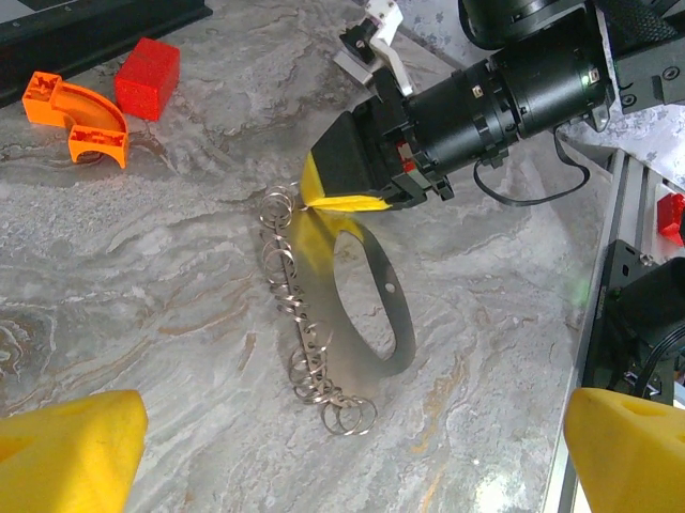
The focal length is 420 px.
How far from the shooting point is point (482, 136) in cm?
24.7

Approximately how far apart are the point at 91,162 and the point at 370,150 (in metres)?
0.187

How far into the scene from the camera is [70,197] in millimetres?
261

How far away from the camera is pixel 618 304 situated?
1.160 ft

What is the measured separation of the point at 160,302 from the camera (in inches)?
9.52

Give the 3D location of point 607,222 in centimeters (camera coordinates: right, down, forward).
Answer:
(28.2, -3.8, 45.2)

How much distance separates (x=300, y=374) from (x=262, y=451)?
46 millimetres

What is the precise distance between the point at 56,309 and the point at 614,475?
9.89 inches

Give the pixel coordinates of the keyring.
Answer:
(369,310)

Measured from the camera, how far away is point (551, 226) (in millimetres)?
415

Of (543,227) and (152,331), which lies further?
(543,227)

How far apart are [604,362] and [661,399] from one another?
0.165 feet

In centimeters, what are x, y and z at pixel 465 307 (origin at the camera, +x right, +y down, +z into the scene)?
(8.9, 3.8, 31.7)

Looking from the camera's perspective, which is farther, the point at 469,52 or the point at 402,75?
the point at 469,52

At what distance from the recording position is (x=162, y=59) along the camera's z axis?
1.044 ft

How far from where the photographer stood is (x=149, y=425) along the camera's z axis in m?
0.205

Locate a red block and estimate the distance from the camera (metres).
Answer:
(147, 76), 0.303 metres

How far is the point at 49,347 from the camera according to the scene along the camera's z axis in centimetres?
21.0

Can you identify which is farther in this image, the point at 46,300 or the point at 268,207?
the point at 268,207
